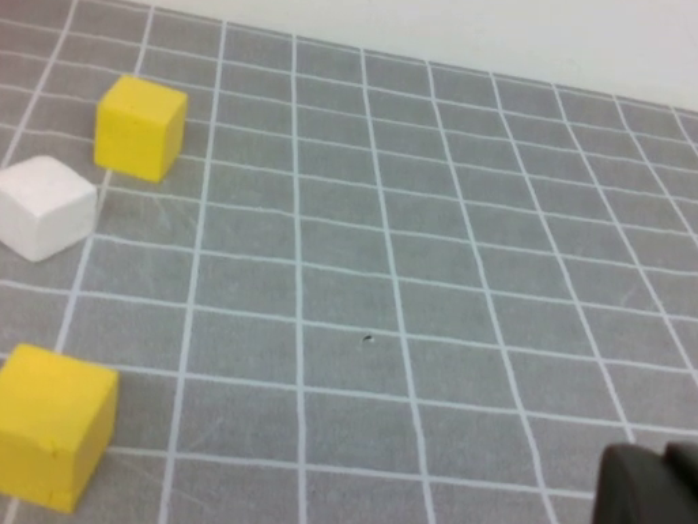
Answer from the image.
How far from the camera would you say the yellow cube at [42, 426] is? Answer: It's roughly 25.6 centimeters from the lens.
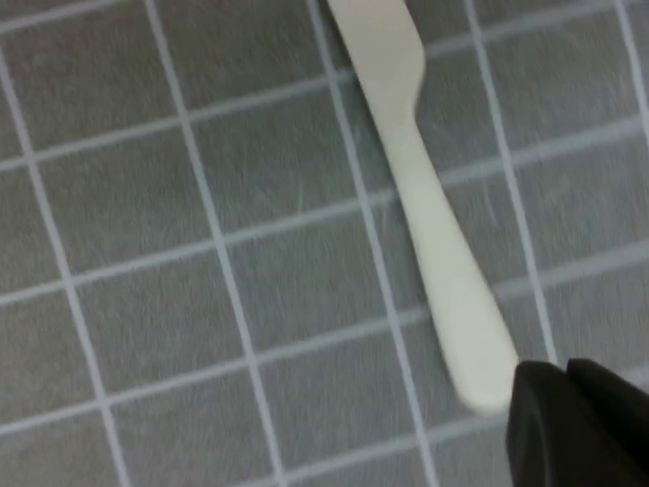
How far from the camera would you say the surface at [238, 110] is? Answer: It's roughly 21.2 centimeters from the lens.
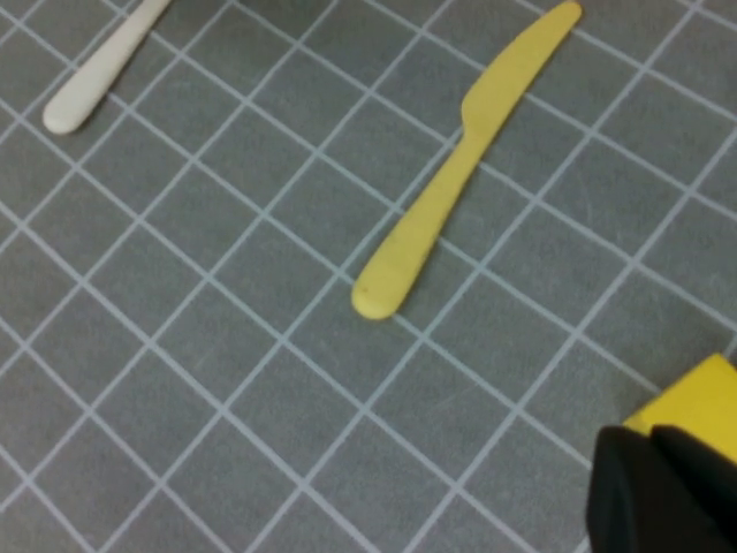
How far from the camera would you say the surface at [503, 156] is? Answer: It's roughly 31.3 centimeters from the lens.
